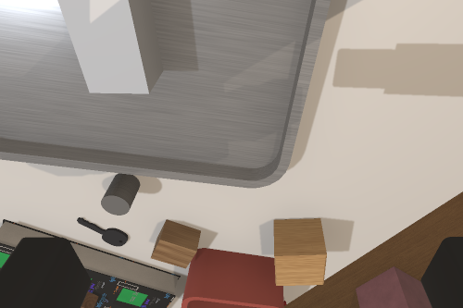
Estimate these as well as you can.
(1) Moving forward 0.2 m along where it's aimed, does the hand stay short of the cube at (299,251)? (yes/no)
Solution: No.
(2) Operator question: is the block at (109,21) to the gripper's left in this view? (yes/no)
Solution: Yes.
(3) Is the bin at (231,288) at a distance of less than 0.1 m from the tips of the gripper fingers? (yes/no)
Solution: No.
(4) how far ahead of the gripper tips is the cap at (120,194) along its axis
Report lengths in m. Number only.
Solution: 0.13
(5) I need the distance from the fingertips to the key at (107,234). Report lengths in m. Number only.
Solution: 0.28
